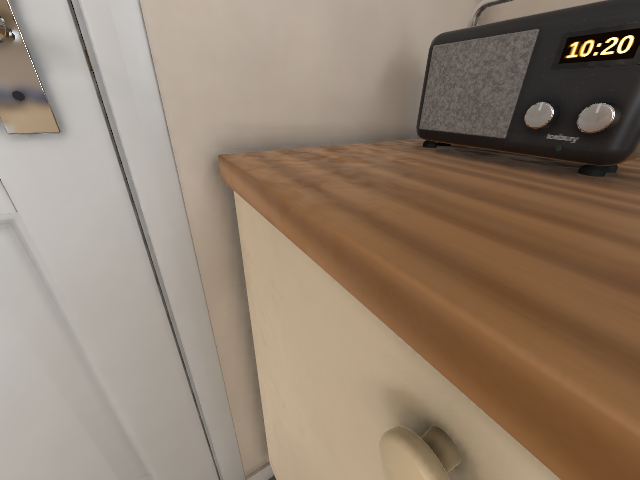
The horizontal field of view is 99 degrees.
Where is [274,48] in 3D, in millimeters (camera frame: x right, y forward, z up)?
(-60, 356, 251)

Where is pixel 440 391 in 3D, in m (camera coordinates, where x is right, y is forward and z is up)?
(0.058, 0.132, -0.074)

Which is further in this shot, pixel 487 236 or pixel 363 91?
pixel 363 91

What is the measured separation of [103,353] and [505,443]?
511 mm

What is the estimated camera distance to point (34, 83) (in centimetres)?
26.6

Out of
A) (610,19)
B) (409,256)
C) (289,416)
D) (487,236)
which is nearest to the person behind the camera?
(409,256)

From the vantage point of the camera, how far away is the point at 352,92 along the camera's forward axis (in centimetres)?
44.2

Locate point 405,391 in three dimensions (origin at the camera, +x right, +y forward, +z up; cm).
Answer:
(4.9, 15.5, -8.7)

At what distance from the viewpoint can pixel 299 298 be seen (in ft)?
0.857

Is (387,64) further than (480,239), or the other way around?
(387,64)

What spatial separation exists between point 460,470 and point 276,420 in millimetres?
455

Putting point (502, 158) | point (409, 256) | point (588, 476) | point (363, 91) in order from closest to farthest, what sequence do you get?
point (588, 476) → point (409, 256) → point (502, 158) → point (363, 91)

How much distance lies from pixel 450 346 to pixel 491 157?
363 mm

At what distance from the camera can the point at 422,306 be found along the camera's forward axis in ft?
0.370

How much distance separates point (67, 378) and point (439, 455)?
52.4 cm

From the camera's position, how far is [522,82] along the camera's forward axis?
30.7 centimetres

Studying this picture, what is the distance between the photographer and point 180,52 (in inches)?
12.08

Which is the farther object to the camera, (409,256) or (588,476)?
(409,256)

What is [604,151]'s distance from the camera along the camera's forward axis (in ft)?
0.875

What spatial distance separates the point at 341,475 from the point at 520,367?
0.281m

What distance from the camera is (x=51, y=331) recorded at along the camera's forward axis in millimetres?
371

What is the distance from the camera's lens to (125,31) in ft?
0.910

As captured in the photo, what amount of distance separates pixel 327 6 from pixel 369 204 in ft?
1.116
